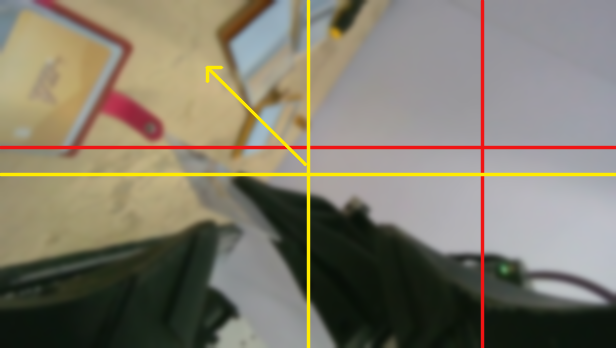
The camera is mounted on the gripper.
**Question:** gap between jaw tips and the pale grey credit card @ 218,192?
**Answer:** 58 mm

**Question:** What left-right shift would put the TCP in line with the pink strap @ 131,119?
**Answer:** left by 147 mm

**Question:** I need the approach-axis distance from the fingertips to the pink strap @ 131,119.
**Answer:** 132 mm

